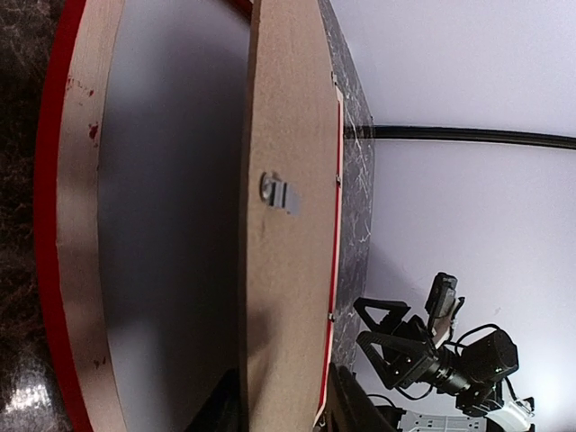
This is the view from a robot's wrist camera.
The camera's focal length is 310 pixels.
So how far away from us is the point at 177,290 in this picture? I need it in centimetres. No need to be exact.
15 cm.

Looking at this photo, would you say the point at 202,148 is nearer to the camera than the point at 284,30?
Nope.

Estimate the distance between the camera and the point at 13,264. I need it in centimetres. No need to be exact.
7 cm.

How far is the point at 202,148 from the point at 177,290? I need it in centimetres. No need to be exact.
8 cm.

